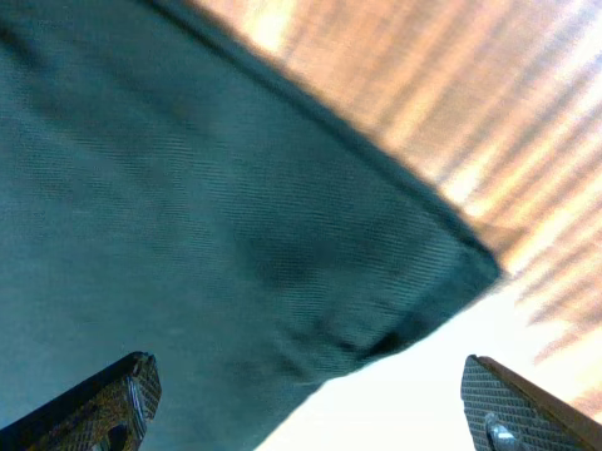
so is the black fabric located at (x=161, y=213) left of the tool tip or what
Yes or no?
Yes

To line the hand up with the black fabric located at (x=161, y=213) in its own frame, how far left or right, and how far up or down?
4.1 centimetres left, 2.7 centimetres up

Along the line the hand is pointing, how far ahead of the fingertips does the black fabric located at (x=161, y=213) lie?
3.1 centimetres

